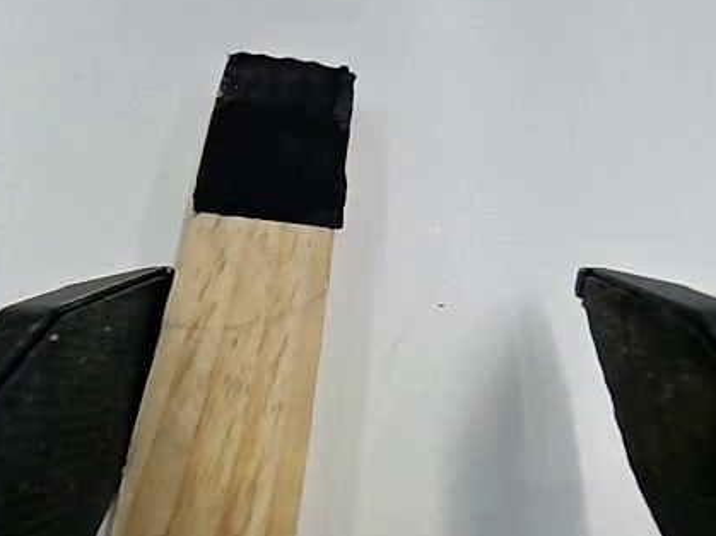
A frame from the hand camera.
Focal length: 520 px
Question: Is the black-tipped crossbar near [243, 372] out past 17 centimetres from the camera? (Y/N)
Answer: N

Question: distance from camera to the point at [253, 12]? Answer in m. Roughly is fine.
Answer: Approx. 0.14 metres

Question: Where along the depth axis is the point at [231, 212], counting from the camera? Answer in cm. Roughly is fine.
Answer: Approx. 10 centimetres

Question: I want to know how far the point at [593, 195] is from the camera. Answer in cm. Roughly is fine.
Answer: Approx. 13 centimetres

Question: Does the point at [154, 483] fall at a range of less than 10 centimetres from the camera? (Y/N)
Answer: Y

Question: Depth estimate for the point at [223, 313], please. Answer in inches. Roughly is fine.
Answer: Approx. 4 inches

